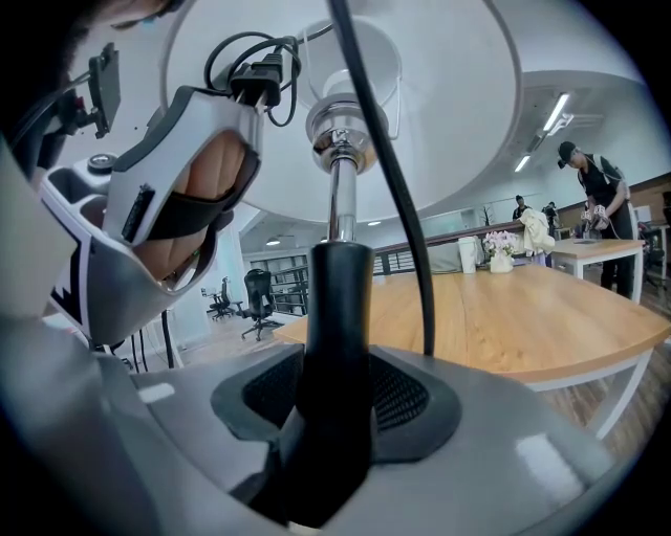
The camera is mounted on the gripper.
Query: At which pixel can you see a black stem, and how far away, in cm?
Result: column 333, row 344, 8.9 cm
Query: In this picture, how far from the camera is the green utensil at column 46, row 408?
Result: I can't tell, because I don't see any green utensil.
